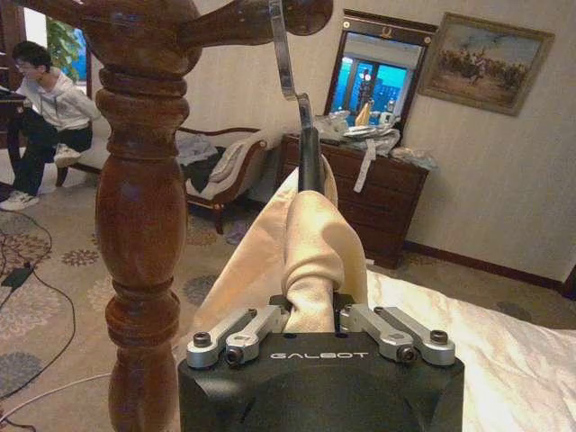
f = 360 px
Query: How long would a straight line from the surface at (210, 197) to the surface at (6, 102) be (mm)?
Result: 1549 mm.
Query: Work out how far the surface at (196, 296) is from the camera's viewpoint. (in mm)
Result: 2178 mm.
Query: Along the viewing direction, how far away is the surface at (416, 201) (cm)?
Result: 283.1 cm.
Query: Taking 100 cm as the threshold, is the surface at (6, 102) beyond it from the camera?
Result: Yes.
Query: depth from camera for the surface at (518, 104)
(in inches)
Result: 113.5 in.
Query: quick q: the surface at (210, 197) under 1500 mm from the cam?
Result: No.
